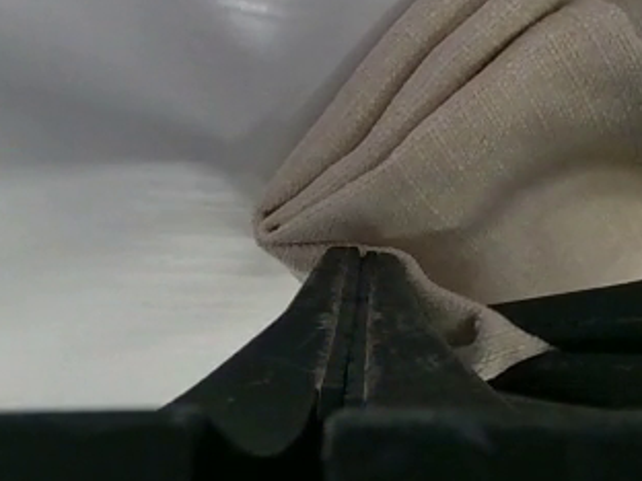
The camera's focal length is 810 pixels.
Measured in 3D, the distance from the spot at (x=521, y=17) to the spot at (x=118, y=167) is 8 cm.
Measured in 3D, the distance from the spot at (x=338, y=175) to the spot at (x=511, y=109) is 4 cm.
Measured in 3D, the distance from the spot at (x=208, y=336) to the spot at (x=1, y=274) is 5 cm.
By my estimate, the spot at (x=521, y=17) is 15 cm from the camera.
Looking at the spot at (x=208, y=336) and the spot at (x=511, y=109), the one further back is the spot at (x=208, y=336).
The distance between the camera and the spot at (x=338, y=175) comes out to 16 cm.
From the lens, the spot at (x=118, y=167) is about 15 cm away.
